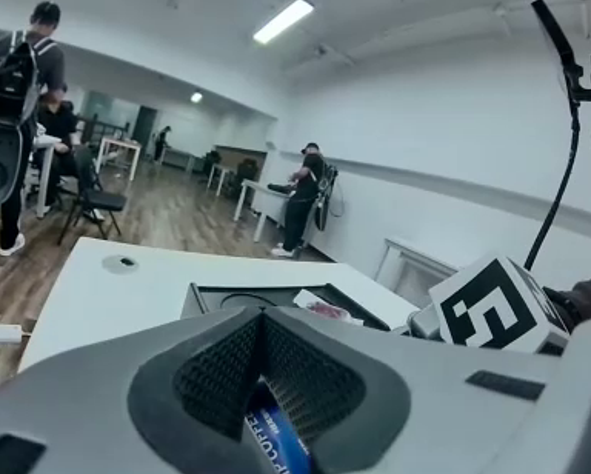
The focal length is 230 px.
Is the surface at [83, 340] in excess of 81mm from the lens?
yes
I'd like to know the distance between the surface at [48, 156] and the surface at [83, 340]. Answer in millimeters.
The 3D distance between the surface at [48, 156] and the surface at [83, 340] comes to 2168mm.
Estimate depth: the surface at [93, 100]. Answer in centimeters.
From where the picture was taken, the surface at [93, 100] is about 336.0cm away.
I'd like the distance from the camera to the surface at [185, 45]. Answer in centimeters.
In this image, the depth of the surface at [185, 45] is roughly 280.3cm.
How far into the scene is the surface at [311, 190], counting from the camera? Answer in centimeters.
The range from the camera to the surface at [311, 190] is 295.1cm.
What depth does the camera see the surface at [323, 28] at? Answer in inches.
The camera is separated from the surface at [323, 28] by 99.3in.
